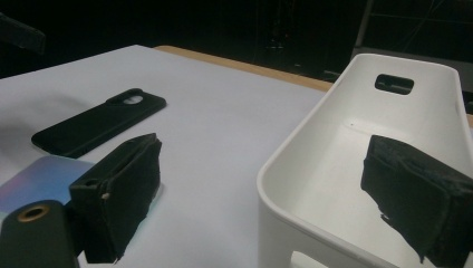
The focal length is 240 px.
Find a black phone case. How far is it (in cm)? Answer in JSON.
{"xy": [76, 135], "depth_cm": 29.6}
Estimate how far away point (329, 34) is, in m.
1.564
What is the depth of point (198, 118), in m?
0.349
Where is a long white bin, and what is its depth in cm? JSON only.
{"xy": [298, 203], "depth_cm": 22.1}
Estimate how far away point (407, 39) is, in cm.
154.3
